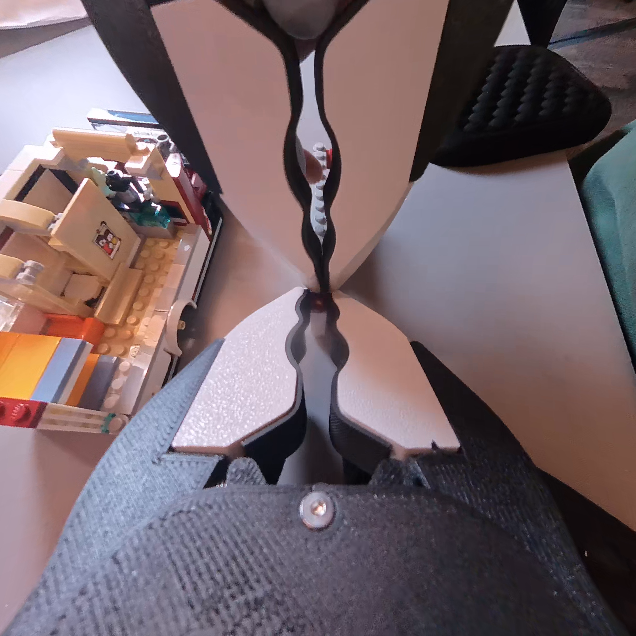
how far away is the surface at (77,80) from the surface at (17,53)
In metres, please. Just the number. 0.087
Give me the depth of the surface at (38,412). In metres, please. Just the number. 0.090
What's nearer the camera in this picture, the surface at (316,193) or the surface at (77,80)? surface at (316,193)
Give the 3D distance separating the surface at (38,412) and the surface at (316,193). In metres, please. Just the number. 0.158
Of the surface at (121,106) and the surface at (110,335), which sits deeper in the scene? surface at (121,106)
